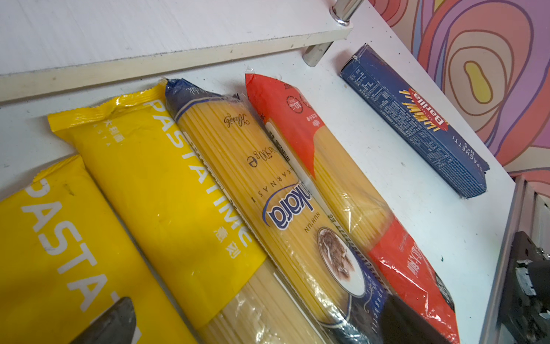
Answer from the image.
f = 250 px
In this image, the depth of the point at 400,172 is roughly 359 mm.
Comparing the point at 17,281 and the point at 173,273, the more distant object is the point at 173,273.
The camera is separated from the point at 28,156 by 151 mm.
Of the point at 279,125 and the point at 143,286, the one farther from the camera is the point at 279,125.
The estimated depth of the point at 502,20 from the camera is 523 mm.
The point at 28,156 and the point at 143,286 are 113 mm apart.
